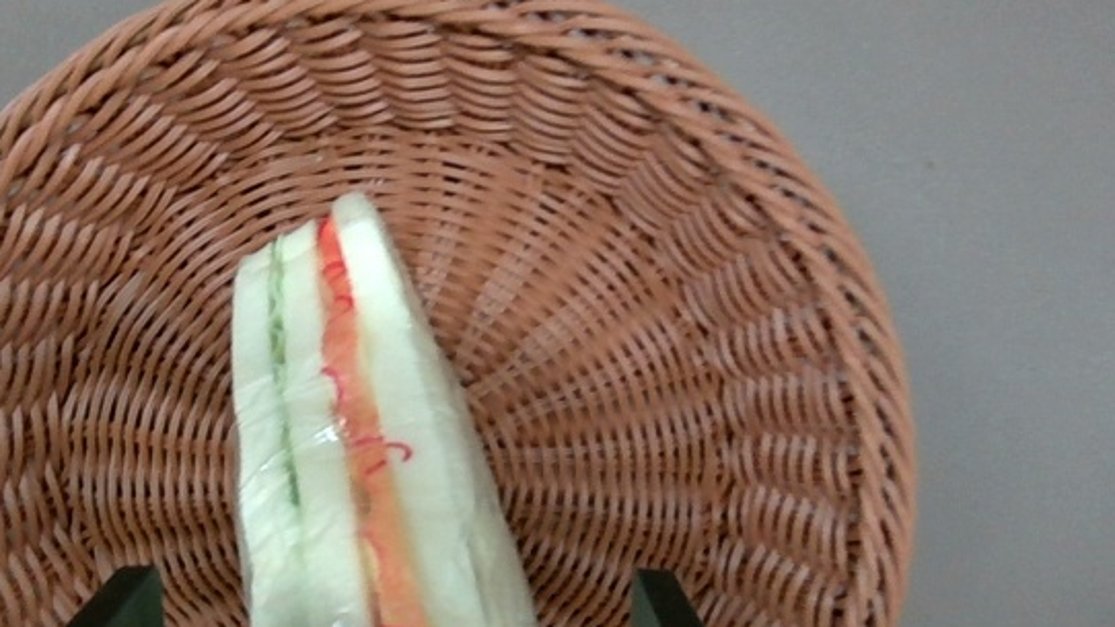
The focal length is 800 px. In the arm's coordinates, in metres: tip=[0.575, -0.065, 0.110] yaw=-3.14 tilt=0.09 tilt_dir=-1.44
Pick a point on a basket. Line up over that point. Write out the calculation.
Basket: pixel (659, 315)
Going straight down, the gripper lands at: (403, 582)
Gap right in the picture ~ 0.075 m
Gap up in the picture ~ 0.049 m
Picture right, in the arm's axes = (cos(yaw), sin(yaw)) = (cos(-3.14), sin(-3.14)) = (-1.000, -0.002)
Picture up, in the arm's axes = (-sin(yaw), cos(yaw)) = (0.002, -1.000)
Move = gap right * picture right + gap up * picture up = 0.075 * (-1.000, -0.002) + 0.049 * (0.002, -1.000) = (-0.075, -0.049) m
Goal = tip + move = (0.575, -0.065) + (-0.075, -0.049) = (0.500, -0.114) m
Length of the move = sqrt((-0.075)**2 + (-0.049)**2) = 0.090 m
Lined up to begin with (within 0.02 m)? 0.090 >= 0.02, so no
